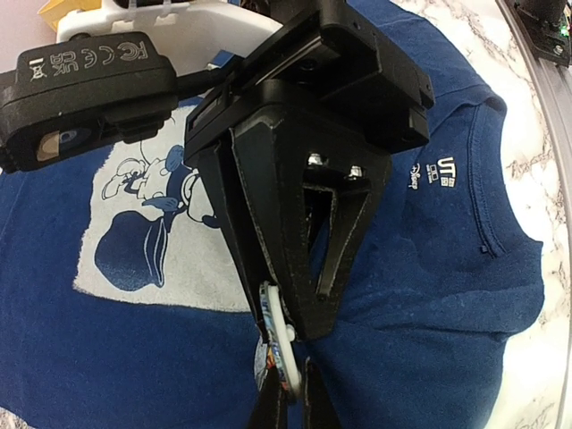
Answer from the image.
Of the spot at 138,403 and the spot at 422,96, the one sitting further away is the spot at 138,403.
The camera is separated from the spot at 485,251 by 15 cm.
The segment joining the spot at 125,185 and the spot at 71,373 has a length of 16 cm.
